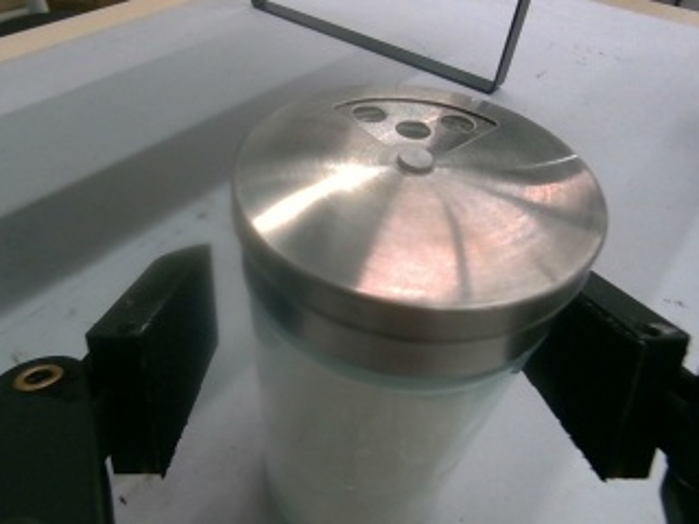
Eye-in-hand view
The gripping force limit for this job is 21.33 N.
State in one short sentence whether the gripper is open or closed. The gripper is open, with its fingers apart on either side of the container.
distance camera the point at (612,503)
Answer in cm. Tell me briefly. Roughly 13.6 cm.
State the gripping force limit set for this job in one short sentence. The gripping force limit is 21.33 N.
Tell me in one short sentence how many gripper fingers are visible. Two gripper fingers are visible.
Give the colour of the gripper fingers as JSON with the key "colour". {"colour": "black"}
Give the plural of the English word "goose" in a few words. The plural is "geese".
